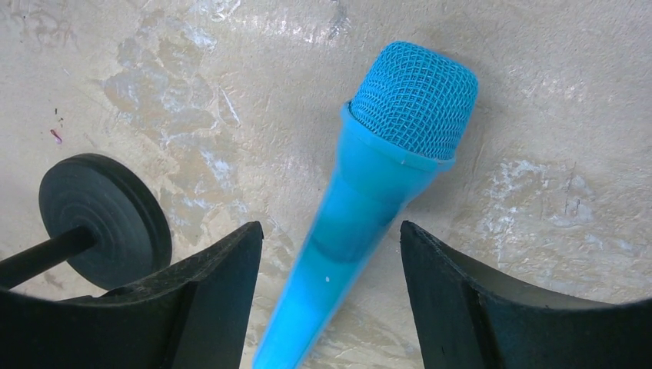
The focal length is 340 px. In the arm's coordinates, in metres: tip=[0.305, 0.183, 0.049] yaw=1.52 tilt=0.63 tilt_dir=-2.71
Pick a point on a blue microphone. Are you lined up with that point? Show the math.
Blue microphone: at (406, 114)
Going straight down, the gripper lands at: (330, 244)
Error right in the picture: about 0.031 m
Error up in the picture: about 0.059 m
Picture right, in the arm's axes = (cos(yaw), sin(yaw)) = (cos(1.52), sin(1.52)) = (0.051, 0.999)
Picture up, in the arm's axes = (-sin(yaw), cos(yaw)) = (-0.999, 0.051)
Move = error right * picture right + error up * picture up = 0.031 * (0.051, 0.999) + 0.059 * (-0.999, 0.051) = (-0.057, 0.034) m
Target = tip + move = (0.305, 0.183) + (-0.057, 0.034) = (0.248, 0.217) m
Distance to move = sqrt((-0.057)^2 + 0.034^2) = 0.066 m
Lined up (within 0.02 m)? 0.066 >= 0.02, so no
